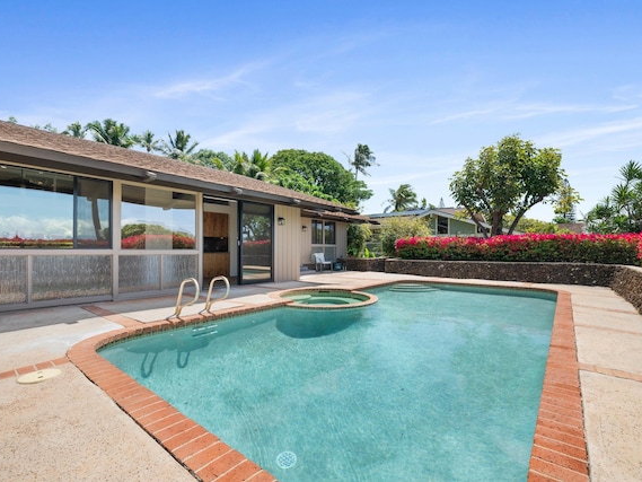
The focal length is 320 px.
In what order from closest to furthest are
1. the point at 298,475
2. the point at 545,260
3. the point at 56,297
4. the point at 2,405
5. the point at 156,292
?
the point at 298,475 < the point at 2,405 < the point at 56,297 < the point at 156,292 < the point at 545,260

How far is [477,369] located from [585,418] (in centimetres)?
162

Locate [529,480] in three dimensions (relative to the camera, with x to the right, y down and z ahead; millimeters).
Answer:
(1104, 1264, 1696)

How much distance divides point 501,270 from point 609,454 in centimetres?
1086

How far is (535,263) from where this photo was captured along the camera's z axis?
437 inches

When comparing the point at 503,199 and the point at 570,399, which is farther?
the point at 503,199

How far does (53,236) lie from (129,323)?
274 centimetres

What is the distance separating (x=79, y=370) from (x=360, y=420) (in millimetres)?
2746

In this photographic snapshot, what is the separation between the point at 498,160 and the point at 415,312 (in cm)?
1320

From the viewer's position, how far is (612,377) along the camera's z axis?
302 centimetres

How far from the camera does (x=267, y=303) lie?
6820mm

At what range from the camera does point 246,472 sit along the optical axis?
176 cm

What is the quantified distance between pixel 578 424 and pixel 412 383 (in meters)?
1.56

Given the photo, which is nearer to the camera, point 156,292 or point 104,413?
point 104,413

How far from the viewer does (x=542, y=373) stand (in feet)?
12.0

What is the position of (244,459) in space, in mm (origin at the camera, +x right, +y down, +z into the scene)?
(-443, 1268, 1887)

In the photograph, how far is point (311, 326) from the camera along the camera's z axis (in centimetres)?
577

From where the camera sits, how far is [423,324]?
19.5ft

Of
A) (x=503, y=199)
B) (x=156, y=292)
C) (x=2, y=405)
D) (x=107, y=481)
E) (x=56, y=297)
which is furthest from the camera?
(x=503, y=199)

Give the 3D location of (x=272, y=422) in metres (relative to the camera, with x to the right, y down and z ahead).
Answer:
(-0.40, 1.52, 2.72)

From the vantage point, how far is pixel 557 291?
8.58 metres

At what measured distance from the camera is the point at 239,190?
8.16 meters

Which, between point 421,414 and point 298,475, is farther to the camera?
point 421,414
